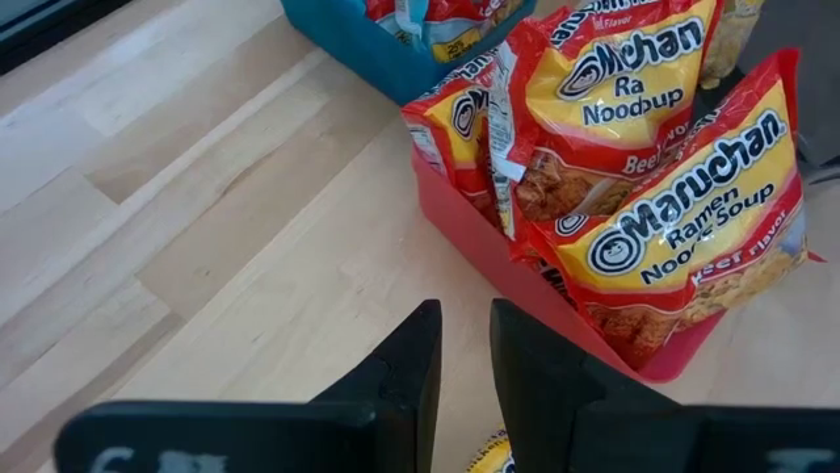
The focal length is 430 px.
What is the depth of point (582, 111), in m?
0.18
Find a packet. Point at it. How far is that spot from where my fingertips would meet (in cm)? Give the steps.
Where the fingertips would meet: at (463, 315), depth ≈ 11.0 cm
Packet: at (663, 263), depth ≈ 18.1 cm
Forward = object depth − fingertip depth = 18.1 − 11.0 = 7.1 cm
Right of the fingertips ≈ 9.3 cm
Down from the fingertips ≈ -1.0 cm
Total distance = √(forward² + right² + down²) = √(7.1² + 9.3² + (-1.0)²) = 11.7 cm
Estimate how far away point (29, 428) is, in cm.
22.1
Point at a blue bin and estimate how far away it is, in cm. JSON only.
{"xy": [400, 71], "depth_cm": 29.4}
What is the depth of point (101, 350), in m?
0.24
